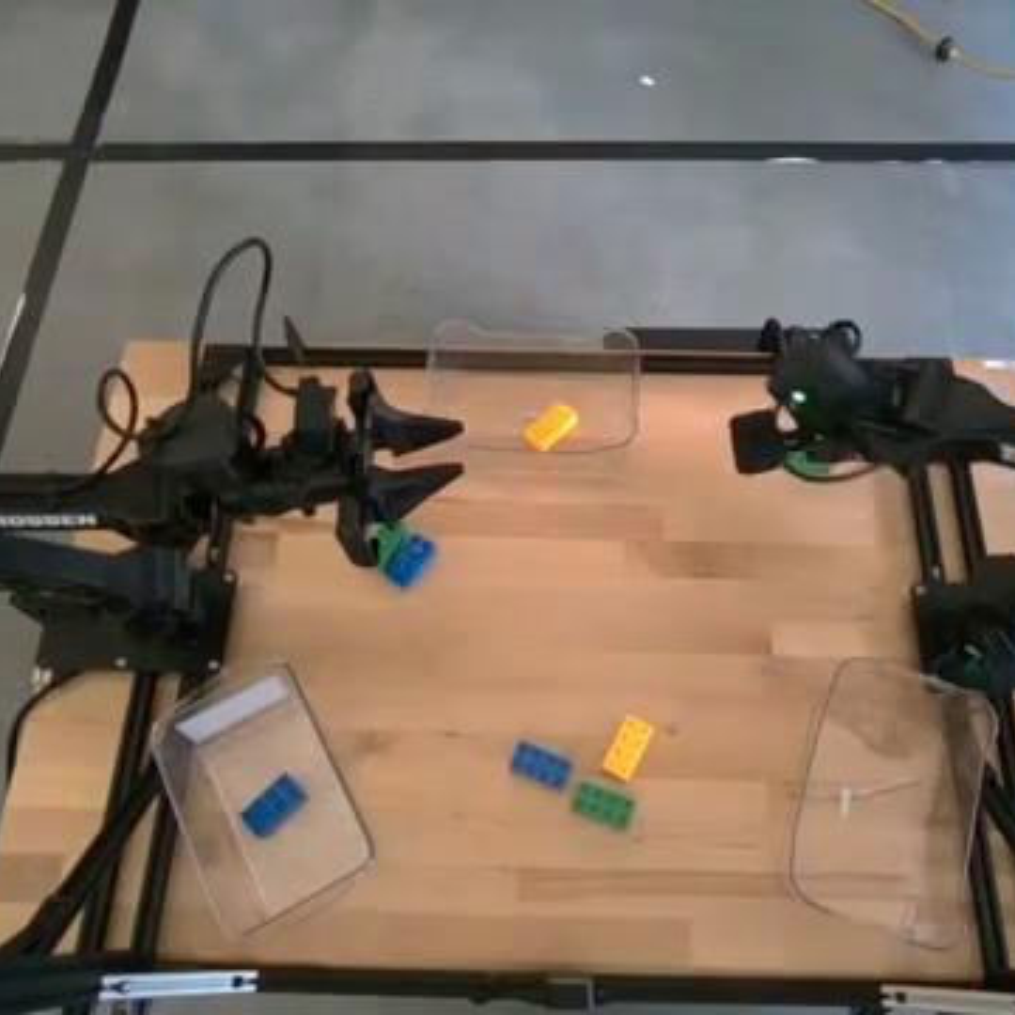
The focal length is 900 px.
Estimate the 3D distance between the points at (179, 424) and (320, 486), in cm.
11.8
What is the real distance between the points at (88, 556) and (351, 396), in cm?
32.9
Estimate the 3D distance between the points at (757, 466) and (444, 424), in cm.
33.4
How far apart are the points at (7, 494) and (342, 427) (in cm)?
26.9
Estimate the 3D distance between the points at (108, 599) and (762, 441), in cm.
67.4
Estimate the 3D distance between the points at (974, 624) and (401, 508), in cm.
60.3
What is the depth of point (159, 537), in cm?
75.2
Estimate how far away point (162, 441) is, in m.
0.680
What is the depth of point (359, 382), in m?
0.778
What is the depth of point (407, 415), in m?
0.767
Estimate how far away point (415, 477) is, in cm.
72.6
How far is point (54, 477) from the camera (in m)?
0.735
